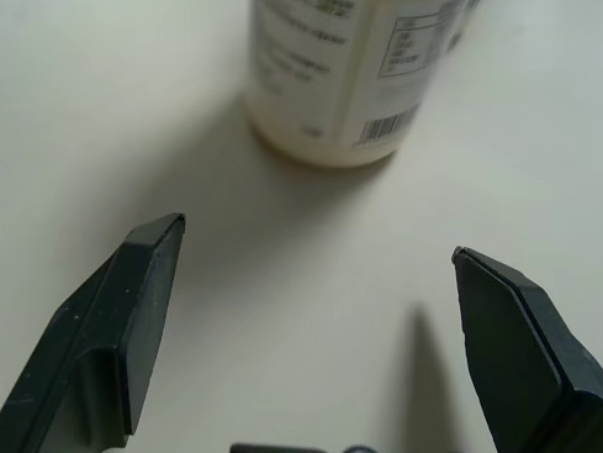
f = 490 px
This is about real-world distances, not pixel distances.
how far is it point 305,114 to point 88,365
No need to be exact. About 86 millimetres.
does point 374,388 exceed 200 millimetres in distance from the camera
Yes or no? No.
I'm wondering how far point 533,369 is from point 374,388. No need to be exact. About 47 millimetres.
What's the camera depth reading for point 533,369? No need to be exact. About 80 millimetres.
